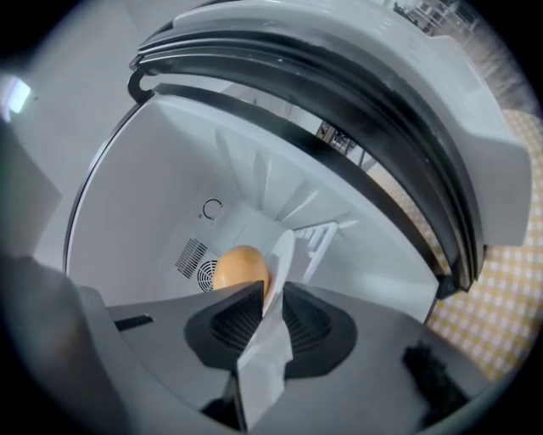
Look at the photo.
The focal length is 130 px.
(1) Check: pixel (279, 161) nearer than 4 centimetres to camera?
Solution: No.
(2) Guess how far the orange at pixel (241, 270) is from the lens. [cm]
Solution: About 12.1 centimetres.
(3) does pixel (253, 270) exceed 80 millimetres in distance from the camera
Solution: Yes.
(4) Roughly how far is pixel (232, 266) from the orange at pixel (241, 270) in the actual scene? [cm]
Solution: About 1.0 centimetres.
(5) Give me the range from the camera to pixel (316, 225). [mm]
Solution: About 148 millimetres.
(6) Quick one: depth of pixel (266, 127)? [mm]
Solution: About 78 millimetres.
